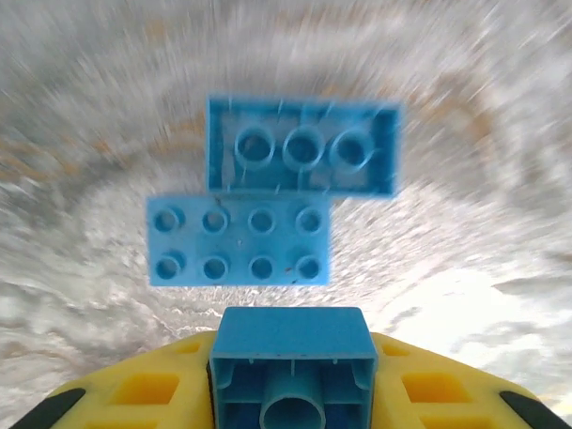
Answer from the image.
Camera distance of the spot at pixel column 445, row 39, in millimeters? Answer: Its depth is about 140 mm.
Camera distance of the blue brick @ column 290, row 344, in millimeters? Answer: Its depth is about 72 mm.
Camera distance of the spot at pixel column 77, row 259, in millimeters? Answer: Its depth is about 145 mm.
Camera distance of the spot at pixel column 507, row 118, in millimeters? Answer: Its depth is about 145 mm.
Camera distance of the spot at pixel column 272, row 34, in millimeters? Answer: Its depth is about 137 mm.
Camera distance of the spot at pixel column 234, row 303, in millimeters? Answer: Its depth is about 150 mm.
